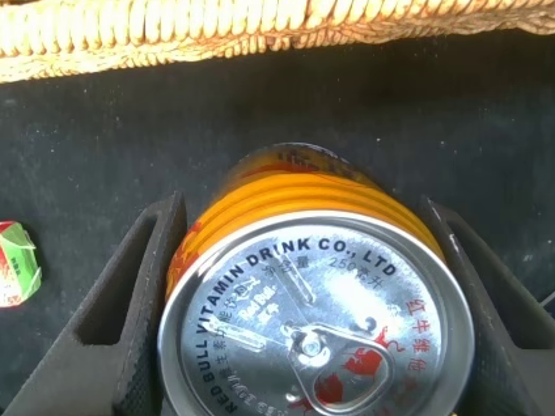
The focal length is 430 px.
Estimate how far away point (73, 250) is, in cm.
16.1
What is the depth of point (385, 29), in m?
0.125
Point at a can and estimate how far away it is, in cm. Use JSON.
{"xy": [317, 327], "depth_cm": 8.8}
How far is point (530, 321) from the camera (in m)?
0.090
